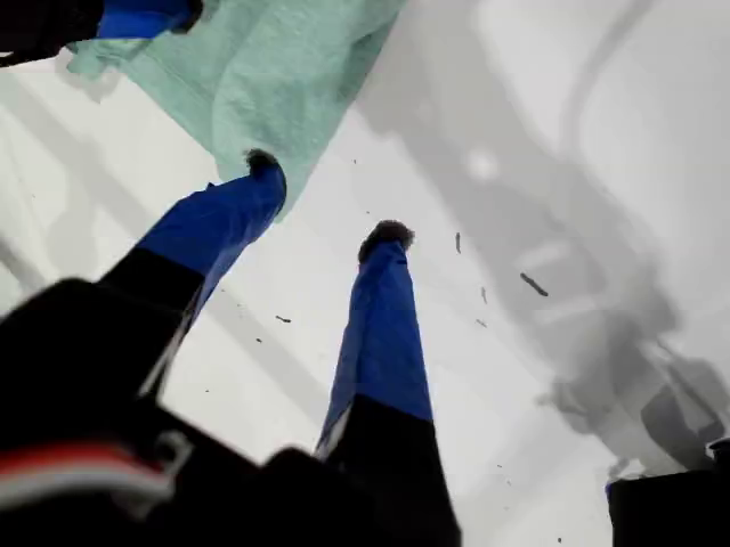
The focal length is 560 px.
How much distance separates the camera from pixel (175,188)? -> 0.332 m
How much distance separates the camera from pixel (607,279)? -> 0.241 m
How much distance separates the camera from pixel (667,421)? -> 0.261 m
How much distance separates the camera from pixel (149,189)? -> 0.341 m
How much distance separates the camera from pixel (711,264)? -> 0.221 m
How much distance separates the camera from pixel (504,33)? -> 0.215 m
